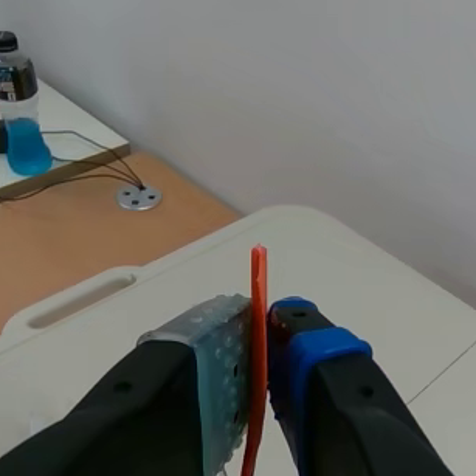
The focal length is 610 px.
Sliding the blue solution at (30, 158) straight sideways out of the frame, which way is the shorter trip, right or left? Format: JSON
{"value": "left"}
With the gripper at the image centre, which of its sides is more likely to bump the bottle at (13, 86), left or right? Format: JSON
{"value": "left"}
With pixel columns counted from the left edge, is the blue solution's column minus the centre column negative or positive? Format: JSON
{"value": "negative"}
